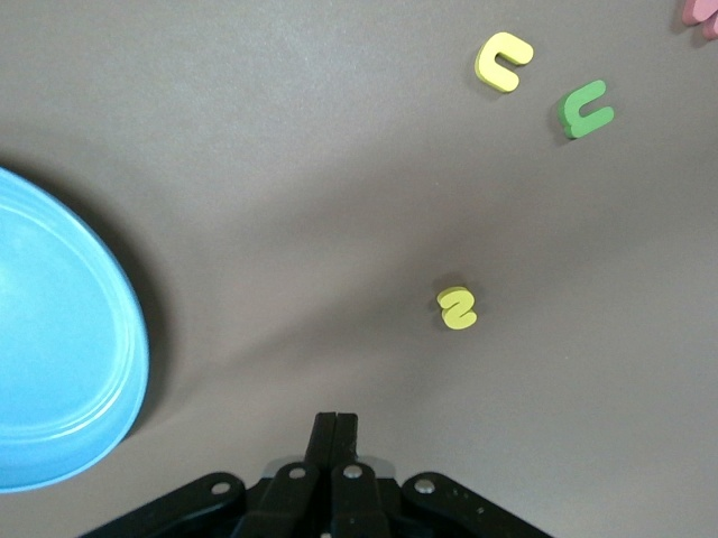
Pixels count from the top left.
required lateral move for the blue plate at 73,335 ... left
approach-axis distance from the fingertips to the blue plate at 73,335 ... 8.1 centimeters
